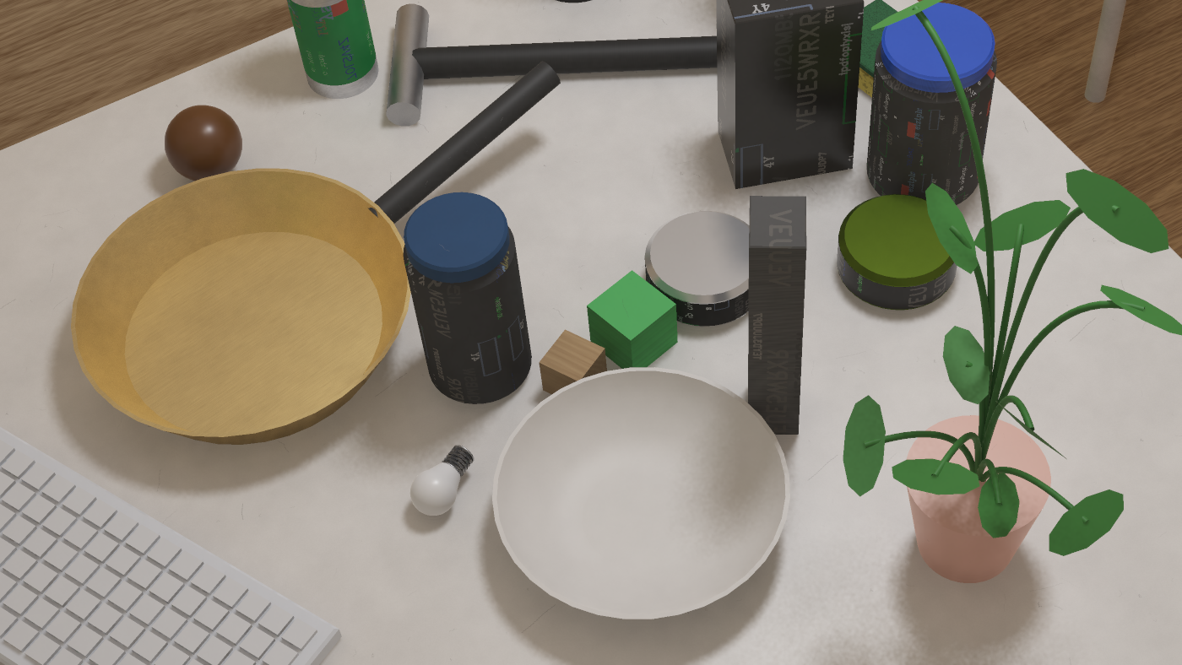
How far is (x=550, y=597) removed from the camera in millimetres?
1209

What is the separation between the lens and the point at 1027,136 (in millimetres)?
1423

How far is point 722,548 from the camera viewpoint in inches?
47.78

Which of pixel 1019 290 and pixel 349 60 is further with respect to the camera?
pixel 349 60

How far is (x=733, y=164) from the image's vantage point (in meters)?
1.397

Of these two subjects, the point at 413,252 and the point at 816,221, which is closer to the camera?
the point at 413,252

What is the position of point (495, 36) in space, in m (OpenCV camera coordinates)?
(-0.078, -0.240, 1.525)

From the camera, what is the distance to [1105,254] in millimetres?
1349

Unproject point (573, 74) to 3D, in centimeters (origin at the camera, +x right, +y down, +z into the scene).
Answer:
(-1.4, -20.5, 149.3)

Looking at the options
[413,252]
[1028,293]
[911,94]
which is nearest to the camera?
[1028,293]

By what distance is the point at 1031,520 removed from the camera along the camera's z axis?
1129mm

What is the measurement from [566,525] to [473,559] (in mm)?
65

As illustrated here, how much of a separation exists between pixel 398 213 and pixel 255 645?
345 millimetres

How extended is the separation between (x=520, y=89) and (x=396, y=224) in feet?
0.451

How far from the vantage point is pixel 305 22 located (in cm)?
143.2

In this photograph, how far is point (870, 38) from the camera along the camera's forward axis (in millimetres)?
1456

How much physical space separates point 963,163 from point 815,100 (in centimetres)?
11.5

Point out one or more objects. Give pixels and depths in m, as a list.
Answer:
- jar [468, 297]: 1.204 m
- box [776, 308]: 1.163 m
